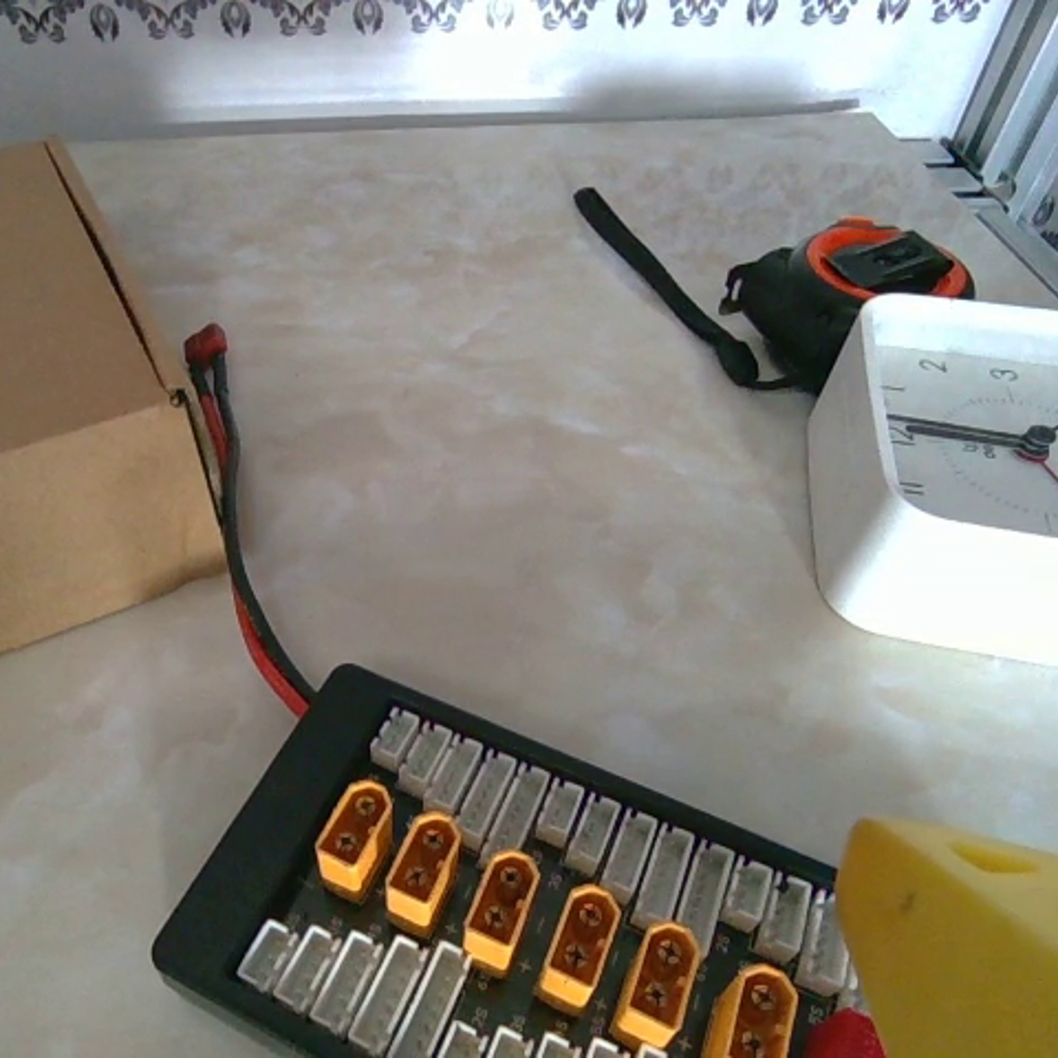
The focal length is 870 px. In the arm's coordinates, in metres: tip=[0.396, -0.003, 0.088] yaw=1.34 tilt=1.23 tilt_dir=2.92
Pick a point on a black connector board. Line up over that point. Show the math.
Black connector board: at (521, 882)
Where the gripper would land: (426, 1028)
Gap right in the picture ≈ 0.016 m
Gap up in the picture ≈ 0.019 m
Picture right, in the arm's axes = (cos(yaw), sin(yaw)) = (cos(1.34), sin(1.34)) = (0.229, 0.973)
Picture up, in the arm's axes = (-sin(yaw), cos(yaw)) = (-0.973, 0.229)
Move = gap right × picture right + gap up × picture up = 0.016 × (0.229, 0.973) + 0.019 × (-0.973, 0.229) = (-0.015, 0.020) m
Goal = tip + move = (0.396, -0.003) + (-0.015, 0.020) = (0.381, 0.017) m
Distance to move = √((-0.015)² + 0.020²) = 0.025 m
Lined up before the move (within 0.02 m)? 0.025 ≥ 0.02, so no
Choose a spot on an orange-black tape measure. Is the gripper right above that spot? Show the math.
Orange-black tape measure: at (851, 276)
Where the gripper would land: (426, 1028)
Gap right in the picture ≈ 0.127 m
Gap up in the picture ≈ 0.187 m
Picture right, in the arm's axes = (cos(yaw), sin(yaw)) = (cos(1.34), sin(1.34)) = (0.229, 0.973)
Picture up, in the arm's axes = (-sin(yaw), cos(yaw)) = (-0.973, 0.229)
Move = gap right × picture right + gap up × picture up = 0.127 × (0.229, 0.973) + 0.187 × (-0.973, 0.229) = (-0.153, 0.166) m
Goal = tip + move = (0.396, -0.003) + (-0.153, 0.166) = (0.243, 0.163) m
Distance to move = √((-0.153)² + 0.166²) = 0.226 m
Lined up (within 0.02 m)? 0.226 ≥ 0.02, so no
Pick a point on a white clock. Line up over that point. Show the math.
White clock: at (984, 474)
Where the gripper would land: (426, 1028)
Gap right in the picture ≈ 0.133 m
Gap up in the picture ≈ 0.109 m
Picture right, in the arm's axes = (cos(yaw), sin(yaw)) = (cos(1.34), sin(1.34)) = (0.229, 0.973)
Picture up, in the arm's axes = (-sin(yaw), cos(yaw)) = (-0.973, 0.229)
Move = gap right × picture right + gap up × picture up = 0.133 × (0.229, 0.973) + 0.109 × (-0.973, 0.229) = (-0.076, 0.154) m
Goal = tip + move = (0.396, -0.003) + (-0.076, 0.154) = (0.320, 0.151) m
Distance to move = √((-0.076)² + 0.154²) = 0.172 m
Lined up before the move (within 0.02 m)? 0.172 ≥ 0.02, so no
